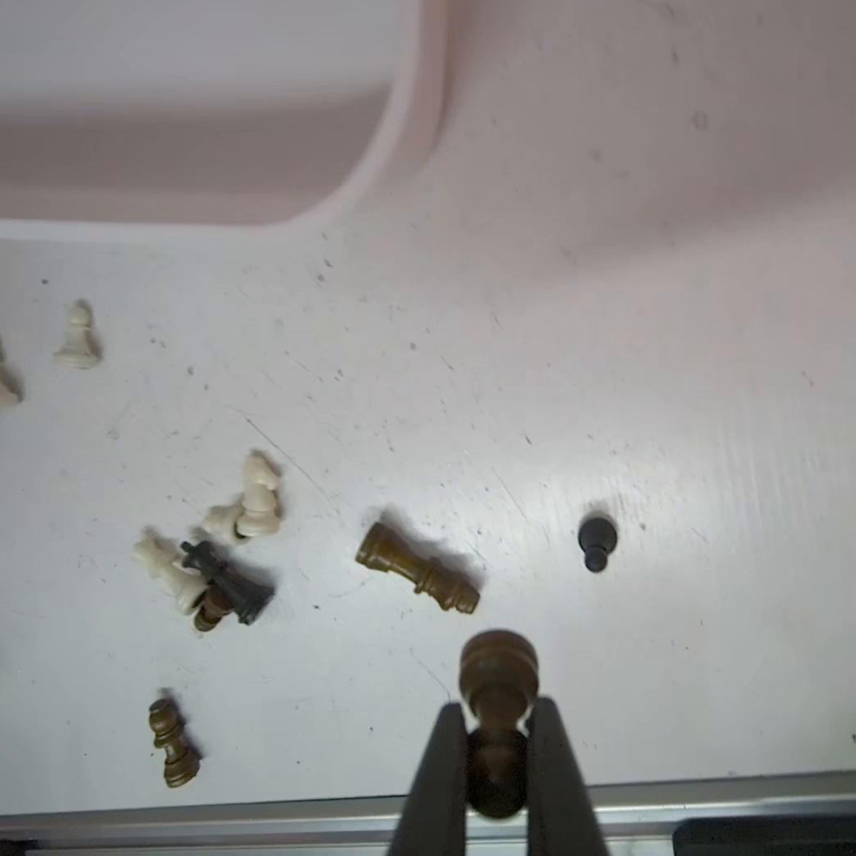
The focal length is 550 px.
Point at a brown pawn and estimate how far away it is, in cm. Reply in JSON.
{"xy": [182, 760], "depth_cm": 29.6}
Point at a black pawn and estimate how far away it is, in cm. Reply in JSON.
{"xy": [600, 537], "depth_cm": 22.2}
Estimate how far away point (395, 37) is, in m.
0.19
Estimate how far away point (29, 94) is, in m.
0.22
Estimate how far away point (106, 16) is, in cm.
21.0
